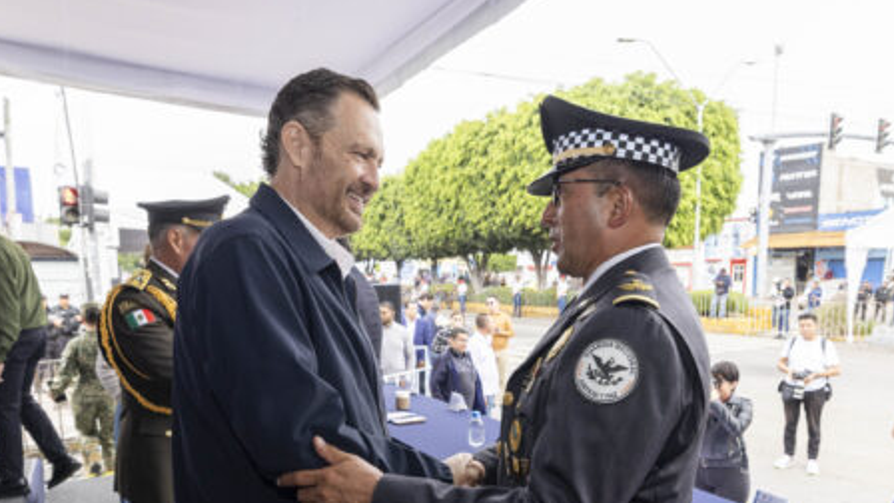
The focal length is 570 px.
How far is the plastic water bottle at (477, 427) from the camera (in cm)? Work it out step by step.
Edges: (476, 410), (476, 447)
Real size ≈ 23.7 cm
Size in pixels = 447 - 410 = 37 px
Depth = focal length * real size / size in pixels = 570 * 23.7 / 37 = 365.1 cm
